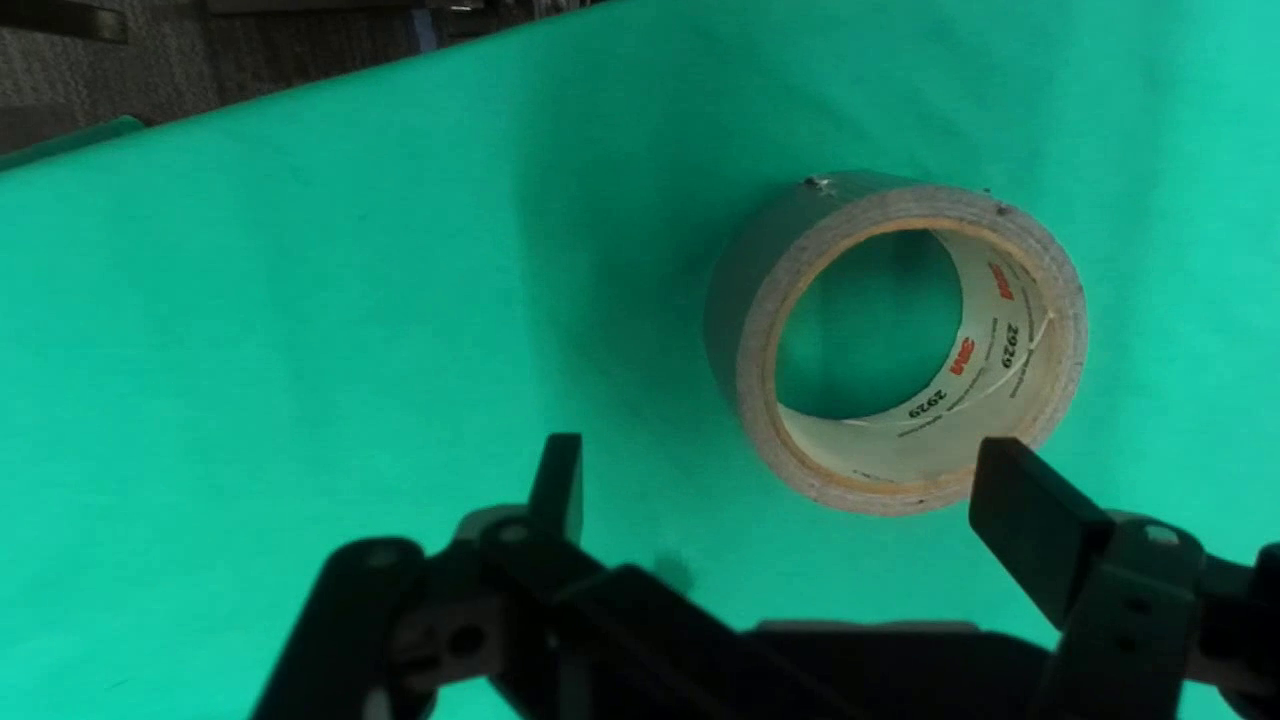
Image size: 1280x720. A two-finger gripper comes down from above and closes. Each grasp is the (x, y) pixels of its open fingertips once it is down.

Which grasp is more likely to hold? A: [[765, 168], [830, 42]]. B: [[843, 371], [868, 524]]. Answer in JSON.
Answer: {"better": "B", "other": "finger_hits_object"}

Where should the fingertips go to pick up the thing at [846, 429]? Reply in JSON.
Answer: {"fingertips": [[911, 270], [988, 164]]}

